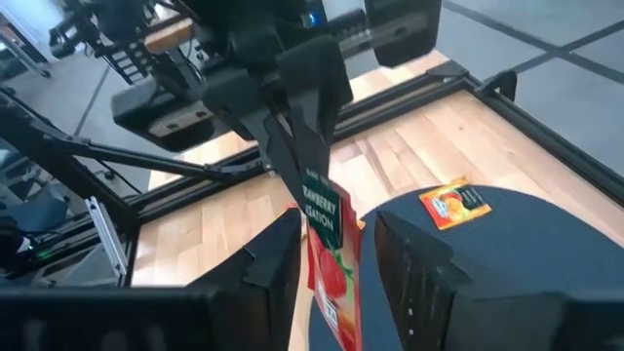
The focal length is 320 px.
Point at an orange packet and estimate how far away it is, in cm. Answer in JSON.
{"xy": [453, 204], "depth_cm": 45.7}
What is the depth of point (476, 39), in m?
2.280
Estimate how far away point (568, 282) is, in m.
0.348
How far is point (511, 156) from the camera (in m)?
0.482
